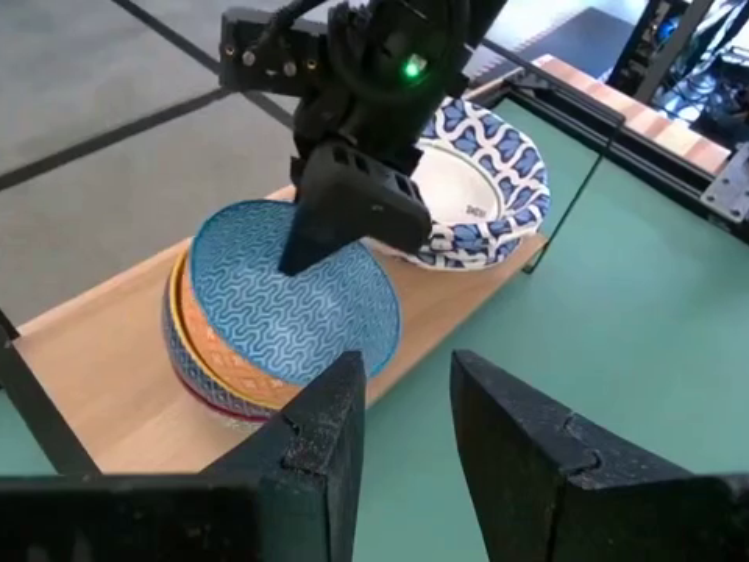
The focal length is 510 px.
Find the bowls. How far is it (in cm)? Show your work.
Position in the image: (283, 305)
Edge pixels: (194, 240), (392, 355)
Span in pixels = √((392 - 194)² + (355 - 240)²) = 229 px
Real span ≈ 12.7 cm
Depth = focal length × real span / span in pixels = 510 × 12.7 / 229 = 28.3 cm
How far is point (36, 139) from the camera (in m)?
1.81
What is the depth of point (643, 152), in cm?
68.3
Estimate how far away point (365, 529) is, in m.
0.34
